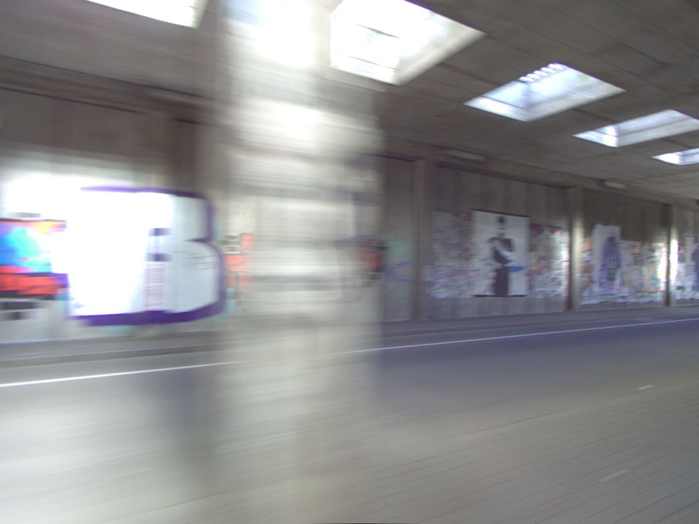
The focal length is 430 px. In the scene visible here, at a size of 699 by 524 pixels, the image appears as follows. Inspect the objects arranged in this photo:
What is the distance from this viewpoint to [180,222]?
9544mm

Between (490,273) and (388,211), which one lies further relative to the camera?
(490,273)

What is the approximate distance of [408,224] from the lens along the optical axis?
12469mm

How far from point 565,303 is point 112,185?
14.9 metres

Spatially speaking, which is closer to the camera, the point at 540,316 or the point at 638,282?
the point at 540,316

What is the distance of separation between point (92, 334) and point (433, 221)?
9.06 m

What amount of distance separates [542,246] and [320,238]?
15.1 metres

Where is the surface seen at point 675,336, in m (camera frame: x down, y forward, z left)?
(1.66, 9.66, -7.58)

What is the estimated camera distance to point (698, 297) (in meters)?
21.0

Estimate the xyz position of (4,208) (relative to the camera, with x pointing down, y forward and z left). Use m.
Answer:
(-0.95, 8.16, 6.29)

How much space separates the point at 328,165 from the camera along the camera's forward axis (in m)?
1.92

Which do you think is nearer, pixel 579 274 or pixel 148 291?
pixel 148 291

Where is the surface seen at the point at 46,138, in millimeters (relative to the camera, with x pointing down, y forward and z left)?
(-2271, 8507, 5781)

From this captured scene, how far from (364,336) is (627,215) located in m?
14.5

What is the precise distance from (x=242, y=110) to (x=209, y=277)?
867cm

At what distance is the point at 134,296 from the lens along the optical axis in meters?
9.17

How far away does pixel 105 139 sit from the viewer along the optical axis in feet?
29.2

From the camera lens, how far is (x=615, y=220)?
17546 millimetres

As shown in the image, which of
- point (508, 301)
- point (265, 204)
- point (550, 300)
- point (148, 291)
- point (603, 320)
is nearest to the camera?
point (265, 204)

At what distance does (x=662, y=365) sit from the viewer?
21.7ft

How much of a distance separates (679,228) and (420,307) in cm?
1622

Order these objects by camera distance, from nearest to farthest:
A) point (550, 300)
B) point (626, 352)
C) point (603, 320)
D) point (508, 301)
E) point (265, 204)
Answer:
point (265, 204) → point (626, 352) → point (603, 320) → point (508, 301) → point (550, 300)

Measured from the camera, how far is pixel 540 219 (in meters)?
15.2
